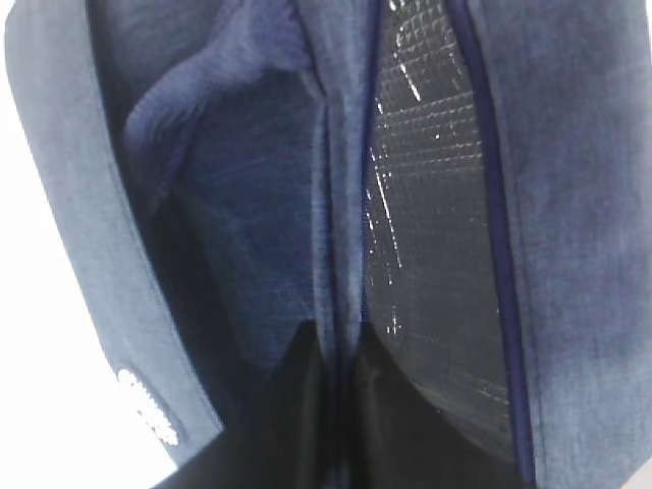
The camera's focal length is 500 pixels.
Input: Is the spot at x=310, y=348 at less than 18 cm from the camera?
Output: Yes.
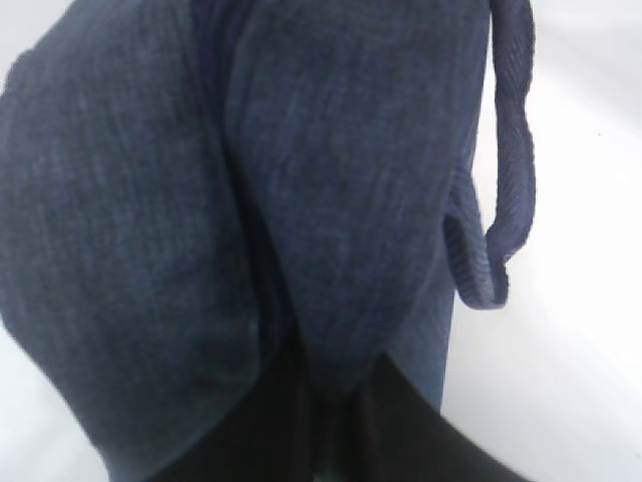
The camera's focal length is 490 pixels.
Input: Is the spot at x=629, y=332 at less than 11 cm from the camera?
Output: No.
